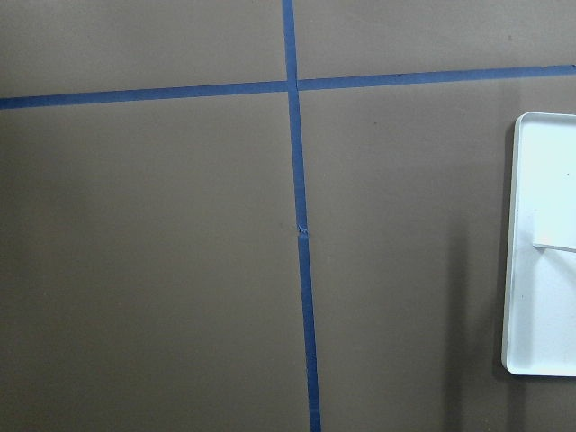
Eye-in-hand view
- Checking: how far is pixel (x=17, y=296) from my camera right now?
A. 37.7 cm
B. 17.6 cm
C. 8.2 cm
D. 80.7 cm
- A.
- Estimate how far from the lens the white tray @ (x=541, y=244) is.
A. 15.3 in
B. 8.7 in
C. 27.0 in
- A.
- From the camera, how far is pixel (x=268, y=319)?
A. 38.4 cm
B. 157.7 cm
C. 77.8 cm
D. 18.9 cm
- A.
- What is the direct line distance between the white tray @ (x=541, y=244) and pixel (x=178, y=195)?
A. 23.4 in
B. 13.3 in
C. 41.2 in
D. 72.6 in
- B.
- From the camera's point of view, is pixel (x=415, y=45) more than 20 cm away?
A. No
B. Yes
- B.
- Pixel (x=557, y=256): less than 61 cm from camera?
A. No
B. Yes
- B.
